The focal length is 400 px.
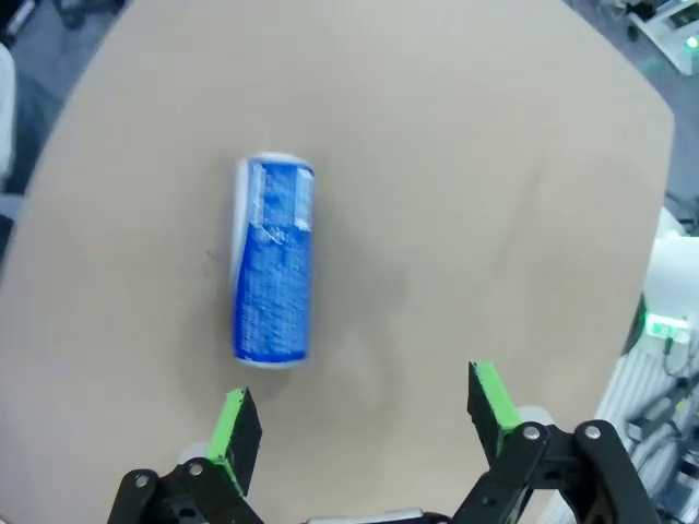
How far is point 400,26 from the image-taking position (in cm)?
32.3

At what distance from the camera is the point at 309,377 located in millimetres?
302

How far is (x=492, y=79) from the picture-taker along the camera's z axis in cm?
35.0

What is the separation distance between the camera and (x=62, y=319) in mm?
250

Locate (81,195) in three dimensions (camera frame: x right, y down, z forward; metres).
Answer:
(-0.200, -0.057, 0.254)

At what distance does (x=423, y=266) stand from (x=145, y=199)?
22.9 centimetres

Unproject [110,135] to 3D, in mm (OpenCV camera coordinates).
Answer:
(-180, -105, 259)

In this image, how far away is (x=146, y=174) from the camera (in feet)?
0.880

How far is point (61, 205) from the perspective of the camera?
24.9 centimetres

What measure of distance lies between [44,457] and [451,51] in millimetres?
528

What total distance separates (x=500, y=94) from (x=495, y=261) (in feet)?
0.563

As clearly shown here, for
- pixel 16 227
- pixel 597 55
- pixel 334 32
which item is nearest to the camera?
pixel 16 227

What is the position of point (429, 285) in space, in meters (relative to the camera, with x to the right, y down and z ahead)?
(0.073, 0.012, 0.330)

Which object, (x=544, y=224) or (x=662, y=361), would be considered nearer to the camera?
(x=544, y=224)

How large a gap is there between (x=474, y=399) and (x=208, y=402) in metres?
0.219

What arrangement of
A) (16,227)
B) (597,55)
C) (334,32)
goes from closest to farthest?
(16,227), (334,32), (597,55)

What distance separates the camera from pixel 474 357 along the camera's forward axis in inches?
13.48

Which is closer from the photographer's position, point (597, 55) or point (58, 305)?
point (58, 305)

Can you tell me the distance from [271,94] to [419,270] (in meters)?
0.189

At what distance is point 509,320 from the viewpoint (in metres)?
0.353

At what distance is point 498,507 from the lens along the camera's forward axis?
0.072m

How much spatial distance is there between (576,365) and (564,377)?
0.073 feet

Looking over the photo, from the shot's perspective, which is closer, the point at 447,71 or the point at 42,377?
the point at 42,377
